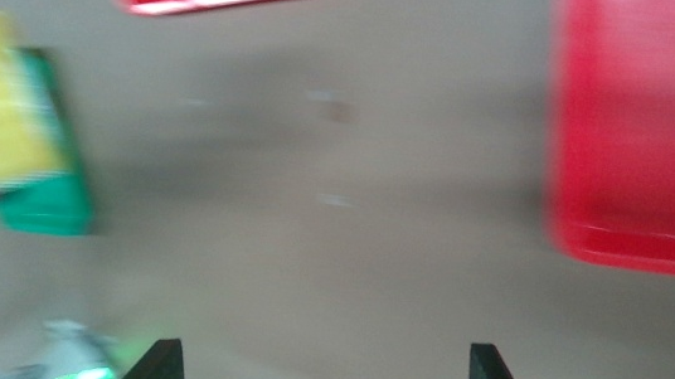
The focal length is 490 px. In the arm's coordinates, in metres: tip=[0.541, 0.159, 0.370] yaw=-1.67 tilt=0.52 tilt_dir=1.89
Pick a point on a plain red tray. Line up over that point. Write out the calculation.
Plain red tray: at (657, 164)
Going straight down, the gripper lands at: (524, 127)
Error right in the picture ≈ 0.119 m
Error up in the picture ≈ -0.023 m
Picture right, in the arm's axes = (cos(yaw), sin(yaw)) = (cos(-1.67), sin(-1.67)) = (-0.099, -0.995)
Picture up, in the arm's axes = (-sin(yaw), cos(yaw)) = (0.995, -0.099)
Move = error right × picture right + error up × picture up = 0.119 × (-0.099, -0.995) + (-0.023) × (0.995, -0.099) = (-0.035, -0.116) m
New position = tip + move = (0.541, 0.159) + (-0.035, -0.116) = (0.506, 0.043) m
Length of the move = √((-0.035)² + (-0.116)²) = 0.121 m
Lined up before moving (within 0.02 m)? 0.121 ≥ 0.02, so no
